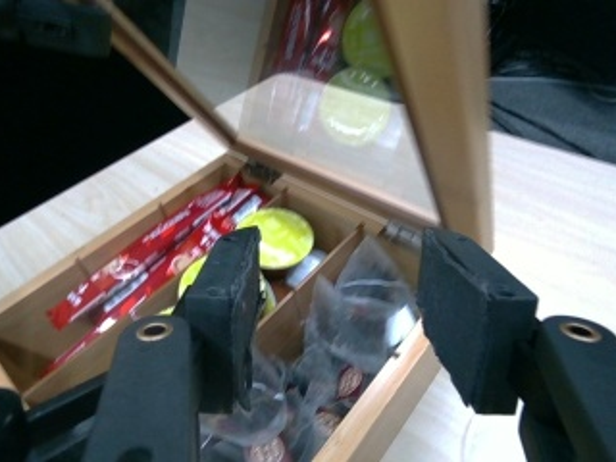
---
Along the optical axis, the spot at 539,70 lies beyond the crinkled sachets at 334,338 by 168.8cm.
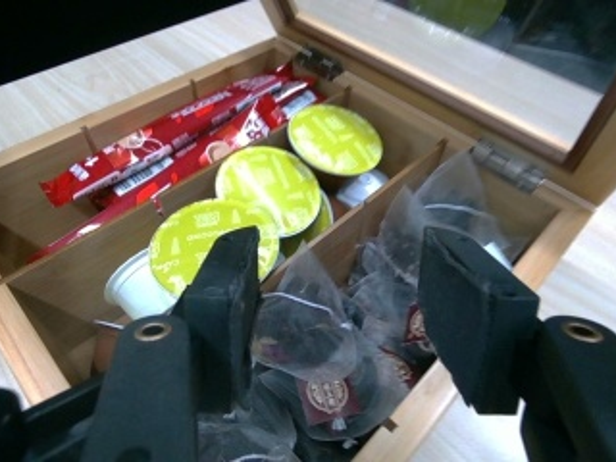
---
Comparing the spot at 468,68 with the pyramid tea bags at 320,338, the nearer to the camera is the pyramid tea bags at 320,338.
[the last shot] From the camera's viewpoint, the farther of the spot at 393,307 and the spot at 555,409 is the spot at 393,307.
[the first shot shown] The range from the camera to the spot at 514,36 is 192.5cm.
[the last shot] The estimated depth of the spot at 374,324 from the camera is 19.9cm.
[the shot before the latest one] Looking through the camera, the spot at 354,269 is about 26.1cm away.
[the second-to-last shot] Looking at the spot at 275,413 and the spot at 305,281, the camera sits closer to the spot at 275,413.
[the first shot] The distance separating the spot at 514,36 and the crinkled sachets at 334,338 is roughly 216.1cm.
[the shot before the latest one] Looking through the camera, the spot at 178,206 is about 32.8cm away.
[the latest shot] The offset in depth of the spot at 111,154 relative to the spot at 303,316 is 4.6cm.
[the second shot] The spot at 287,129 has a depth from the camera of 22.4cm.
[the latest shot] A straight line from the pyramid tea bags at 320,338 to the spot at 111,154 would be 13.6cm long.
